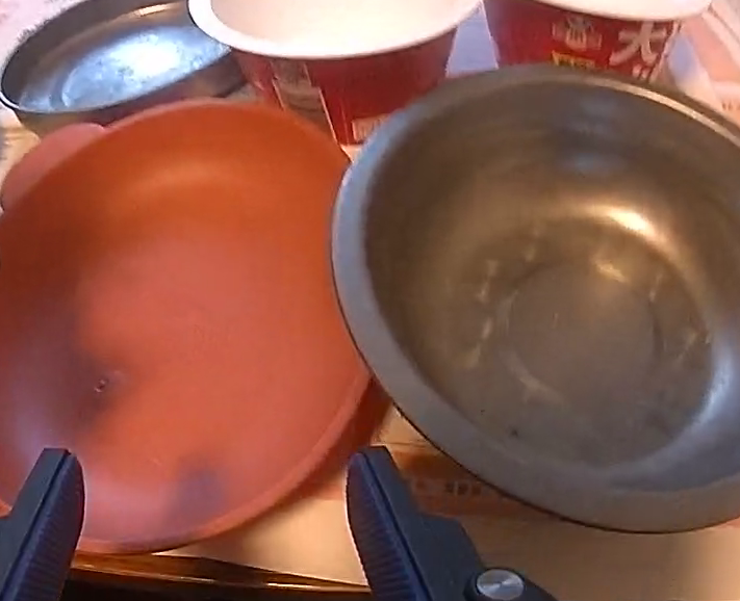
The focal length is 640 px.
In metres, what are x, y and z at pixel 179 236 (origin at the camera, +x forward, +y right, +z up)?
(0.207, -0.064, 0.022)

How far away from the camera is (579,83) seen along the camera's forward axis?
19.2 cm

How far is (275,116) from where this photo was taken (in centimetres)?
20.4

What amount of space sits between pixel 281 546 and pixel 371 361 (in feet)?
0.185

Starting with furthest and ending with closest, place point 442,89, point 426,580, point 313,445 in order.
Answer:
1. point 442,89
2. point 313,445
3. point 426,580

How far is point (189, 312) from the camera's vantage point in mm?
192

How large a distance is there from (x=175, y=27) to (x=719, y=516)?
32.0cm

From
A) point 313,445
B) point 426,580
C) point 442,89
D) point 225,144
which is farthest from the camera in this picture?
point 225,144

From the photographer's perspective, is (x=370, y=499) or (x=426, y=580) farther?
(x=370, y=499)

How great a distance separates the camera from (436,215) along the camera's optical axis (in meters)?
0.188

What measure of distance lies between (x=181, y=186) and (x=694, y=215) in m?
0.175

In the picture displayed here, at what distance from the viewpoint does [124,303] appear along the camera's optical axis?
0.639 ft

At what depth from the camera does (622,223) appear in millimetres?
200

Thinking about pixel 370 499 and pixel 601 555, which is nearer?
pixel 370 499

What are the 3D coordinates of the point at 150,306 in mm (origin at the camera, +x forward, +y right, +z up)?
(194, -69, -2)

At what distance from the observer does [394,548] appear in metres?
0.088

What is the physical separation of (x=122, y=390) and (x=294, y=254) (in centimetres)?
6.6

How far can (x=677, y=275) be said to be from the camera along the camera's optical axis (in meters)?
0.193

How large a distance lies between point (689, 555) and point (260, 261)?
15.4 centimetres

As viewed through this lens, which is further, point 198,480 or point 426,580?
point 198,480

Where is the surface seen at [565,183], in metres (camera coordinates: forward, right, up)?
(0.201, 0.066, 0.037)

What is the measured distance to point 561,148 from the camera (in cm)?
19.8

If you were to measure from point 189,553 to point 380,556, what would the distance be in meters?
0.079
